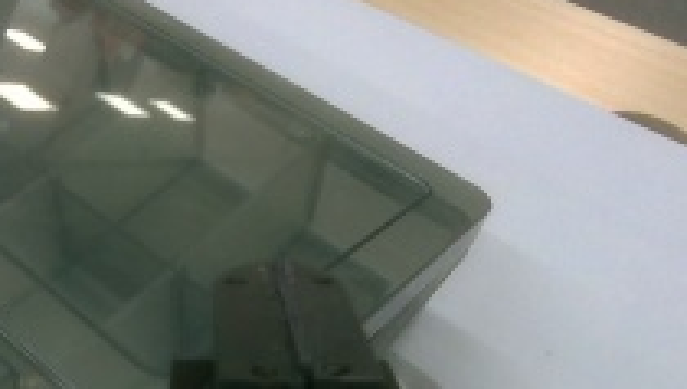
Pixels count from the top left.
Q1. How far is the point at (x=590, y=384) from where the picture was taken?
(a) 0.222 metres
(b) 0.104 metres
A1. (a)

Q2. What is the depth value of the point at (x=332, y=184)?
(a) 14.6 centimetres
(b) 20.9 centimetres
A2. (b)

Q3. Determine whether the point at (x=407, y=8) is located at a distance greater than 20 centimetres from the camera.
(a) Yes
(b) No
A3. (a)

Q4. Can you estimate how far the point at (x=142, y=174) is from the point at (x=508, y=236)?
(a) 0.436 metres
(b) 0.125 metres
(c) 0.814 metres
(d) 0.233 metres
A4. (b)

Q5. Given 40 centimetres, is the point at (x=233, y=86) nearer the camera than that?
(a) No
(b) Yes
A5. (b)

